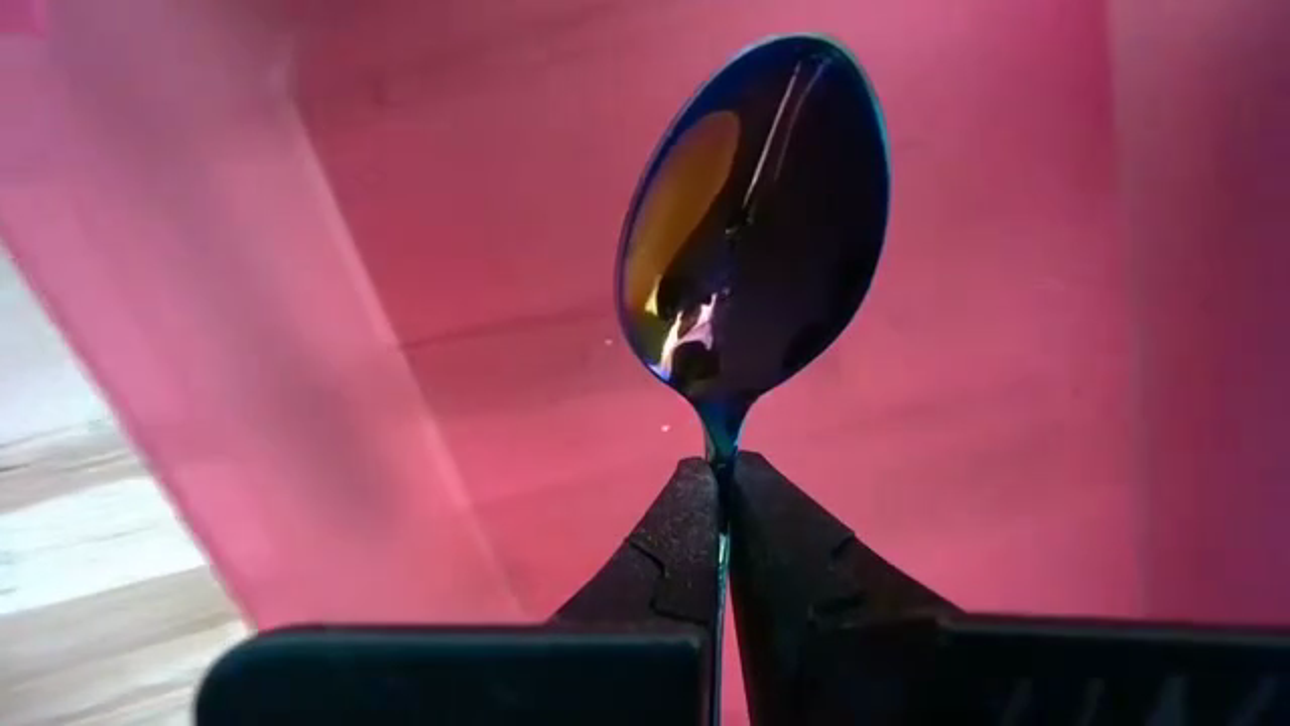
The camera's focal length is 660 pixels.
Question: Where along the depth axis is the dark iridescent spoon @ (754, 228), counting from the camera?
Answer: approximately 9.5 cm

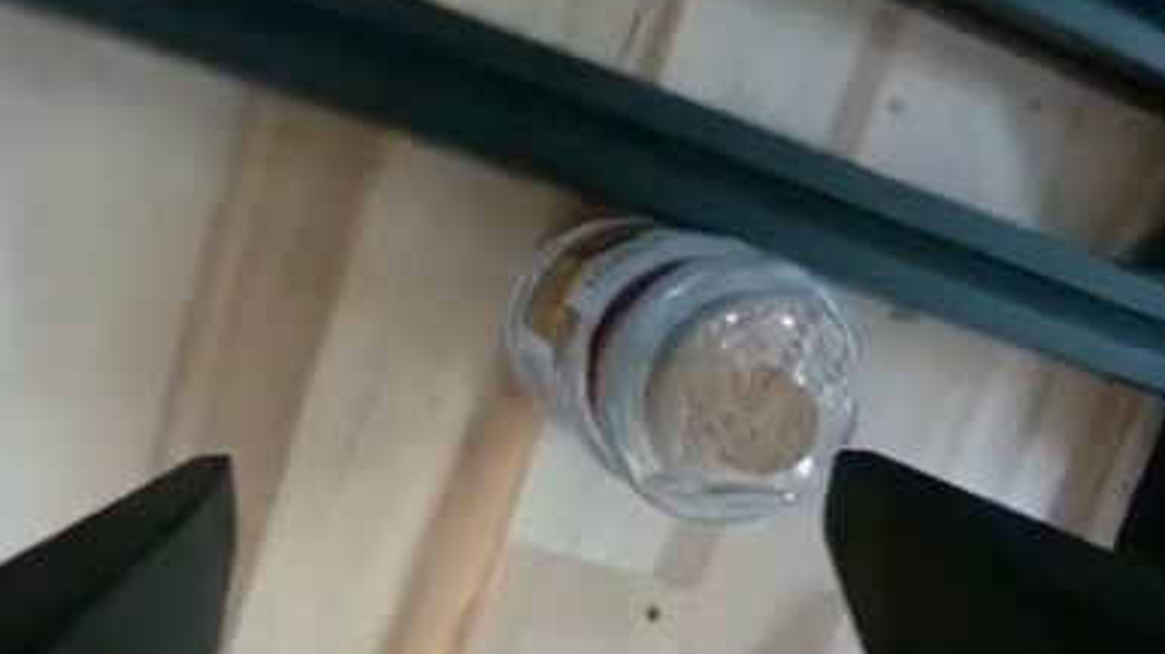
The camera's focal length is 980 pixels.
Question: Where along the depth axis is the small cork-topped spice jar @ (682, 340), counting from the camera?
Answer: approximately 13.0 cm

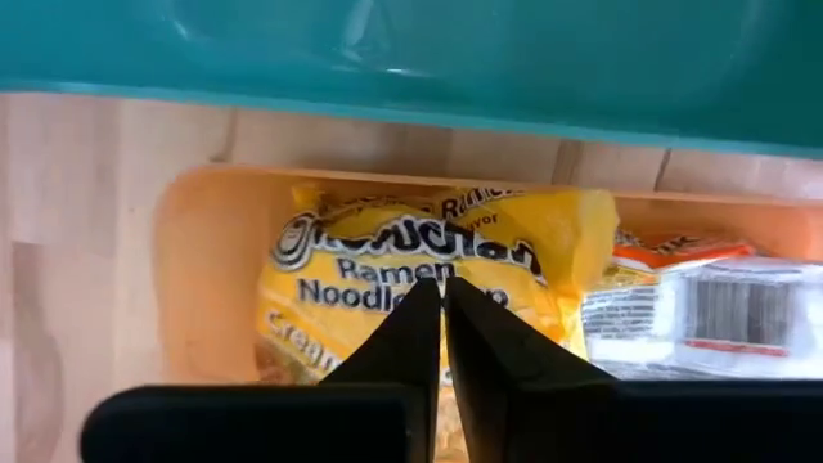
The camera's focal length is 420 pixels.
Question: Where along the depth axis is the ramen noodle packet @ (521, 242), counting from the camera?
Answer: approximately 12.5 cm

